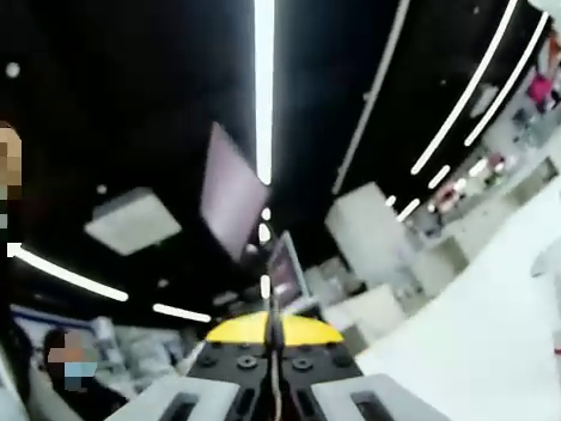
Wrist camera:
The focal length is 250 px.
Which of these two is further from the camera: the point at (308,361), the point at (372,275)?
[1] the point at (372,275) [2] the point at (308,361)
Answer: 1
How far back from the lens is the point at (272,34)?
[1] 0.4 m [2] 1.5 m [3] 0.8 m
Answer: 2
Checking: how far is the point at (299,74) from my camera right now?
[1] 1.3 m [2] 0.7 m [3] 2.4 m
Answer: 3
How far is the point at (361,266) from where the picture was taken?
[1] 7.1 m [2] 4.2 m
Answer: 2
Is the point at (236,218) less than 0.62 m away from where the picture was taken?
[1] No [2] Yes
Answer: 1
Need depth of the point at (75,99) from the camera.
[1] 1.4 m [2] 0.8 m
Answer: 1
